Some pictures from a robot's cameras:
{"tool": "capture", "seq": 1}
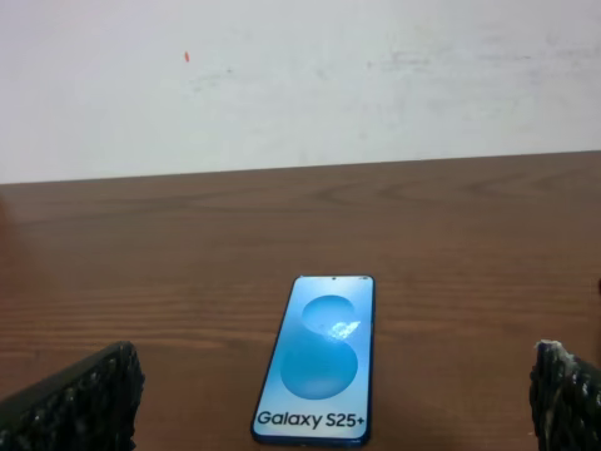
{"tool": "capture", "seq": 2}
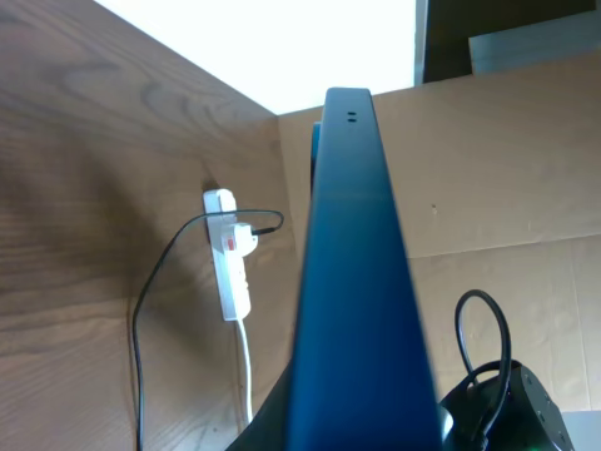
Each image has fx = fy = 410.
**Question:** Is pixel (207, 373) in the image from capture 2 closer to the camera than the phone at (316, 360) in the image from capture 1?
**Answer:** Nope

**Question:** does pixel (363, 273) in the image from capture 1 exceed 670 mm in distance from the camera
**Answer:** Nope

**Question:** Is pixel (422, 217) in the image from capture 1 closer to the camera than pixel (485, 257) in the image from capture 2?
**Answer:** Yep

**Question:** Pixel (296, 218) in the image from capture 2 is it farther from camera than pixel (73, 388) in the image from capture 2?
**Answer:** Yep

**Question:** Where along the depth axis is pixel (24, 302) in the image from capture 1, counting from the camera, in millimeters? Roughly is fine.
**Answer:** 417

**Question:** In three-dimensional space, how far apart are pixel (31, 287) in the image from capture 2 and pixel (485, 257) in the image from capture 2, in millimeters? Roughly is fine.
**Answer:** 871

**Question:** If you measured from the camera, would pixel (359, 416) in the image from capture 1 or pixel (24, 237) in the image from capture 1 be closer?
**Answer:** pixel (359, 416) in the image from capture 1

